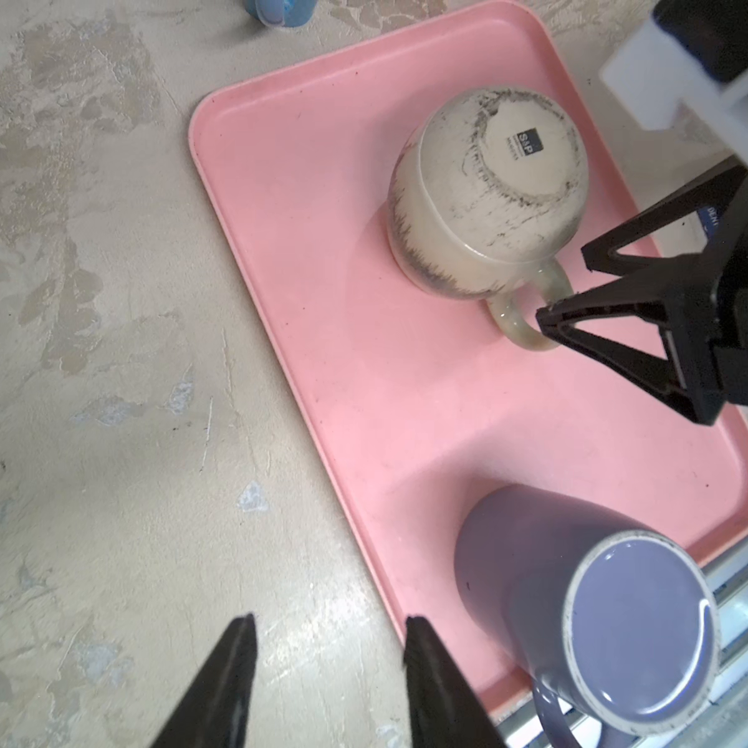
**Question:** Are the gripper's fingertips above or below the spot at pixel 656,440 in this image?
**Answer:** The gripper's fingertips appear below the spot at pixel 656,440 in the image.

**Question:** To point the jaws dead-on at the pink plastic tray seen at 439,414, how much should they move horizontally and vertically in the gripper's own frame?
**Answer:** To center the pink plastic tray seen at 439,414 on the tool axis, the gripper moves 0.071 meters right and 0.058 meters down.

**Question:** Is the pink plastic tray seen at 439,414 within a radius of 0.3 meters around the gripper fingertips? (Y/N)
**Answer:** Y

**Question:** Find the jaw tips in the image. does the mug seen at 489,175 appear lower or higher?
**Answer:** The mug seen at 489,175 is higher in the image.

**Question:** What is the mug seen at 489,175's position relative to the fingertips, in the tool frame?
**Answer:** That's 0.076 meters right, 0.073 meters up and 0.147 meters forward.

